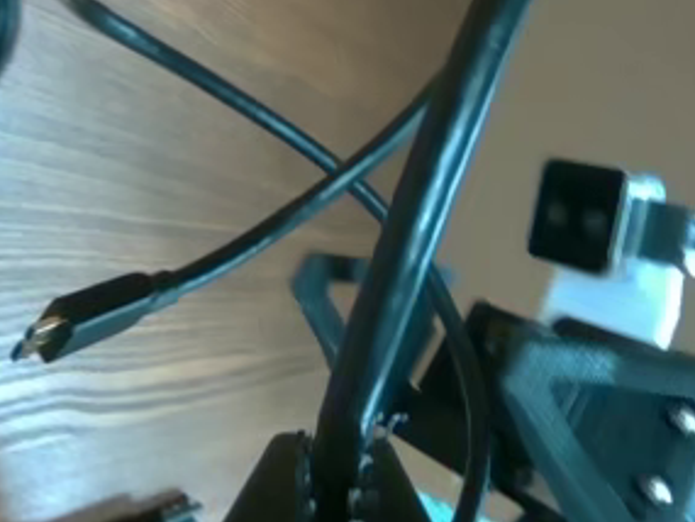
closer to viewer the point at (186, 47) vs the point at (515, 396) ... the point at (515, 396)
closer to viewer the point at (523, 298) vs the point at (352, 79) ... the point at (352, 79)
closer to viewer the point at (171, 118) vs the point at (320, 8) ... the point at (171, 118)
